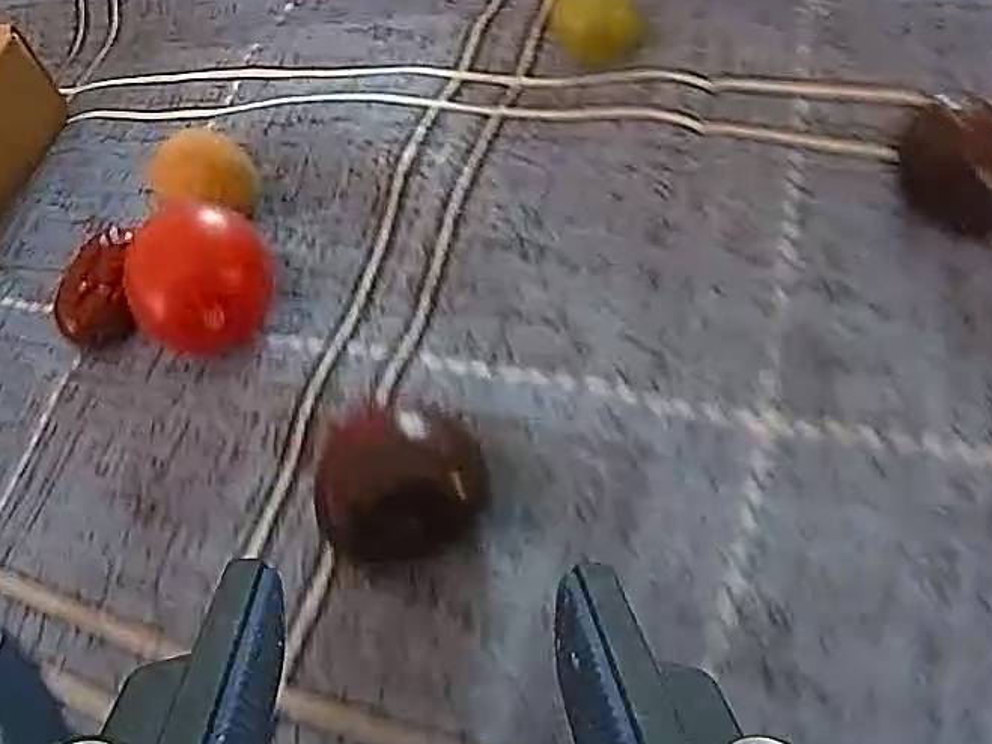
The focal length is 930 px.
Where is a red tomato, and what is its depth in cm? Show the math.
Location: (196, 267)
Endpoints: (192, 352), (205, 204)
Size in pixels = √((205 - 192)² + (352 - 204)²) = 149 px
Physical size ≈ 3.1 cm
Distance = focal length × physical size / size in pixels = 930 × 3.1 / 149 = 19.3 cm
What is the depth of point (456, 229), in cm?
19.9
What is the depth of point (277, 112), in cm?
24.0
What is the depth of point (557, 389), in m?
0.17
